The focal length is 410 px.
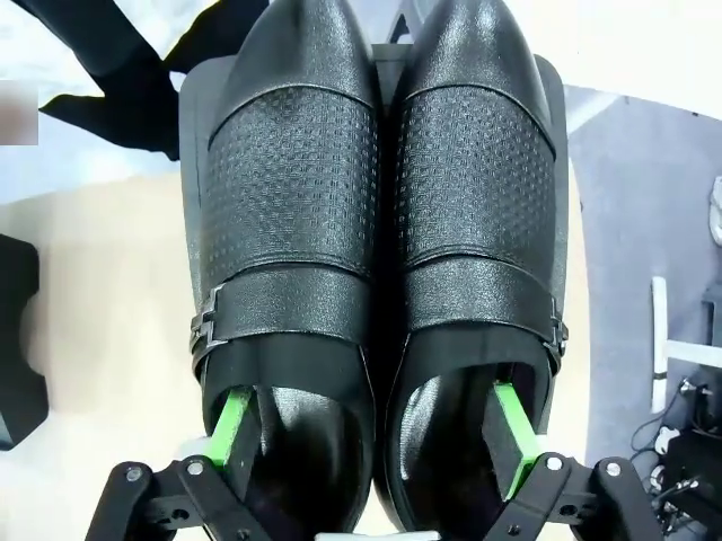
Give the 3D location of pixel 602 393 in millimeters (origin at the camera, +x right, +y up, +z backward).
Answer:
(800, -383, -1157)

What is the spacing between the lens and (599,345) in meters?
1.162

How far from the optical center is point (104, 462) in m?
0.293

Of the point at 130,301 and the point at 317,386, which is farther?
the point at 130,301

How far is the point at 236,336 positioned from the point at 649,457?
1635 mm

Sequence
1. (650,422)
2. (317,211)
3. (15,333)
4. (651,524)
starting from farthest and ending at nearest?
(650,422) → (15,333) → (317,211) → (651,524)

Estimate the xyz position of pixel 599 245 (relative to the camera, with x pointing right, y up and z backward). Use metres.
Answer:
(0.771, 0.109, -1.171)

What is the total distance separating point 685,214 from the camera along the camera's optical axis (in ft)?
3.894

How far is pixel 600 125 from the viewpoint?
1.180 meters

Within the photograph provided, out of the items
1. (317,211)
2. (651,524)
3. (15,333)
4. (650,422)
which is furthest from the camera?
(650,422)

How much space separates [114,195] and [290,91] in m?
0.267

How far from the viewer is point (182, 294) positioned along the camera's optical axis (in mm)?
301

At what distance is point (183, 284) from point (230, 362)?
22.0cm

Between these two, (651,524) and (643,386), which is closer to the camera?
(651,524)

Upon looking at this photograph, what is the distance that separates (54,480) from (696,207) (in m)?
1.909

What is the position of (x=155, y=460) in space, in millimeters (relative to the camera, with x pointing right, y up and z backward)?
(-176, -155, -294)

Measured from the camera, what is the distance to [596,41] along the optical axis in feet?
1.100

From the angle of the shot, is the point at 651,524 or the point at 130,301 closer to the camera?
the point at 651,524

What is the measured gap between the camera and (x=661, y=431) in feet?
3.677

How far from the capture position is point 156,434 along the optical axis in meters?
0.295

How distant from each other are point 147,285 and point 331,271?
0.811ft

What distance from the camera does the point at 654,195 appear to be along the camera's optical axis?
1183 mm

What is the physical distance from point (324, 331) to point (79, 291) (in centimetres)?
30.3
